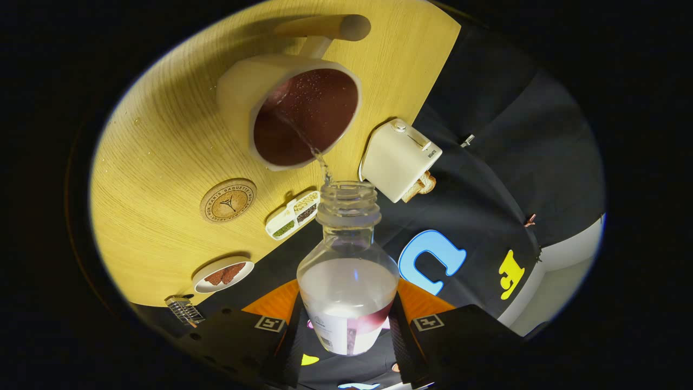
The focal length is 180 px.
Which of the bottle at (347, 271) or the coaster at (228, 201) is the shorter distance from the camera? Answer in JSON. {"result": "bottle"}
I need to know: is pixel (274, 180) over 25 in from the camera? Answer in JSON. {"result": false}
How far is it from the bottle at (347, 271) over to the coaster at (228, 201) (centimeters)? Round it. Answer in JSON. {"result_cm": 21}
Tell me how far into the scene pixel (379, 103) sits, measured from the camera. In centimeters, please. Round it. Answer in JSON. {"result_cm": 31}
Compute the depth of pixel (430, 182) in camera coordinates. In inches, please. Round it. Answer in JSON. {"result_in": 18}
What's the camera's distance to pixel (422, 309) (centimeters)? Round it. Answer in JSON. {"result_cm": 8}
